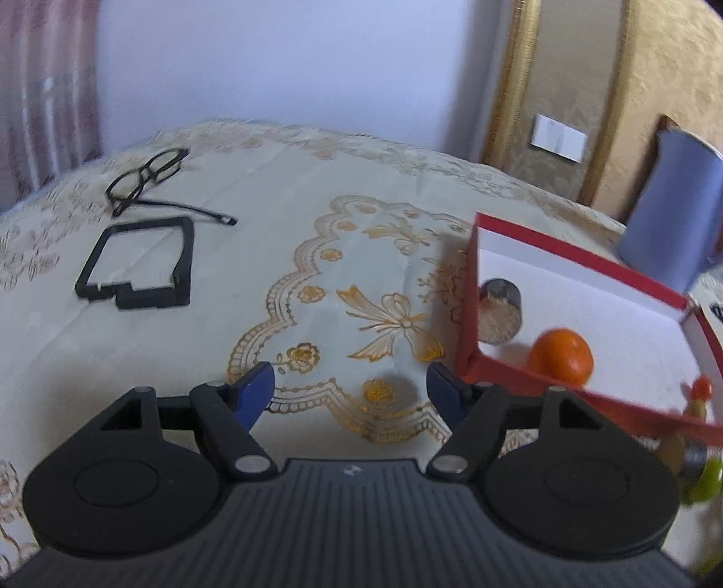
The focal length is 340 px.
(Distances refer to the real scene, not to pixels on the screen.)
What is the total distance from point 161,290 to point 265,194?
182 millimetres

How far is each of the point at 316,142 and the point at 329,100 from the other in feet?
1.248

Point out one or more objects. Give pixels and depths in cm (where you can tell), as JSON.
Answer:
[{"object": "tray", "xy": [470, 317]}, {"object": "orange fruit", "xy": [561, 355], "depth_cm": 16.3}]

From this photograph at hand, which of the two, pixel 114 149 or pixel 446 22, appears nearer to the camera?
pixel 446 22

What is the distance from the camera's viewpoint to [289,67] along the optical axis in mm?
754

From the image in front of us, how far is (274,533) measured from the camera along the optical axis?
0.042m

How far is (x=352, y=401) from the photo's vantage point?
16.2cm

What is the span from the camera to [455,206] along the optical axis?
0.390 metres

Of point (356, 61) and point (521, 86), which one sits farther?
point (356, 61)

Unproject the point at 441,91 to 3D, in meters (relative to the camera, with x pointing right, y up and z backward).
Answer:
(0.238, 0.524, -0.778)

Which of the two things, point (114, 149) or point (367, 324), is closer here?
point (367, 324)

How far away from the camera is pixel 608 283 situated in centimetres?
28.0

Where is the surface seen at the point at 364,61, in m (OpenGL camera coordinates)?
(0.030, 0.590, -0.743)

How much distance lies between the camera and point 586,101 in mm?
658

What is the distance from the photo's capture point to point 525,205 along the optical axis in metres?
0.456

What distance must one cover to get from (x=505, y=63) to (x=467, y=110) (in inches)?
7.37

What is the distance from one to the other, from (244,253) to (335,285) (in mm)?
78

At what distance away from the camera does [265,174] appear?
1.281 ft
